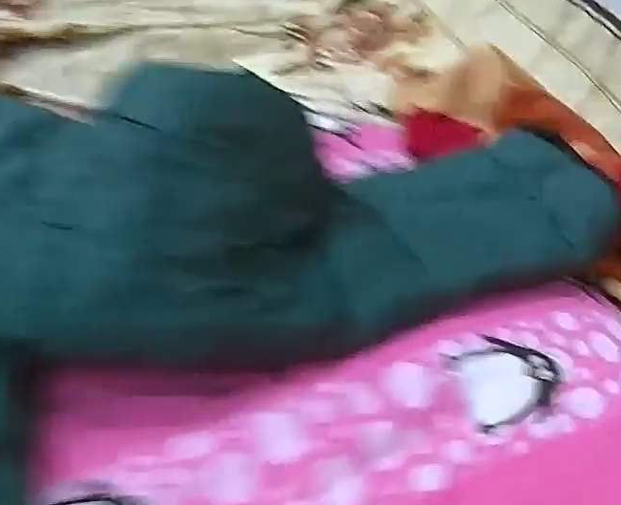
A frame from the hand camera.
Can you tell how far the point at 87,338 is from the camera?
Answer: 0.274 meters
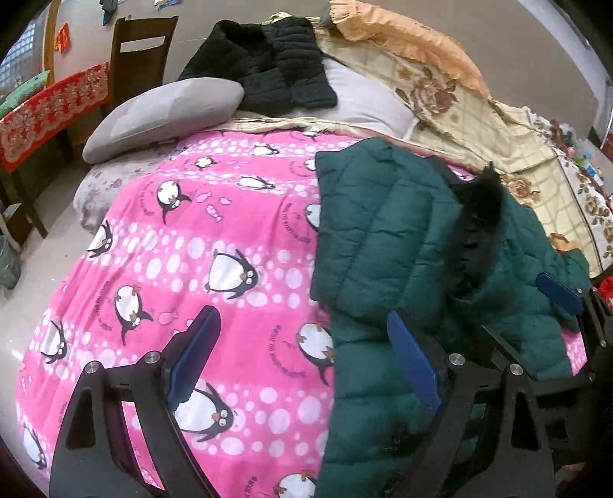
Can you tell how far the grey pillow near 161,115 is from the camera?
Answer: 0.362 meters
